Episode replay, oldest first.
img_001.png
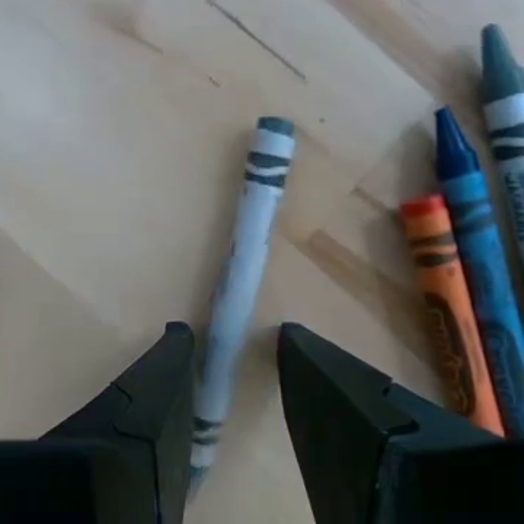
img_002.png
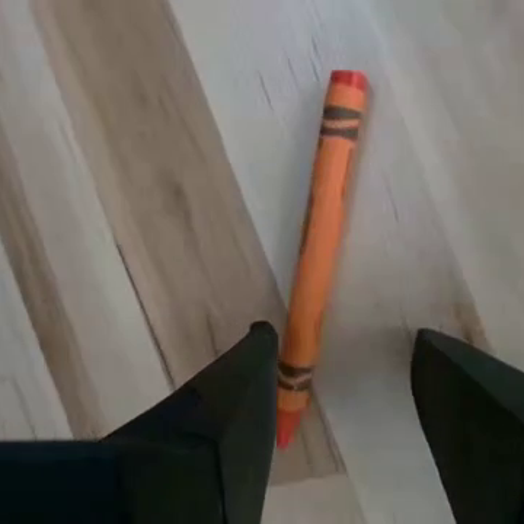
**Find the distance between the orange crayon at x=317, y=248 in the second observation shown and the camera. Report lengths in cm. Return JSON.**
{"result_cm": 10.7}

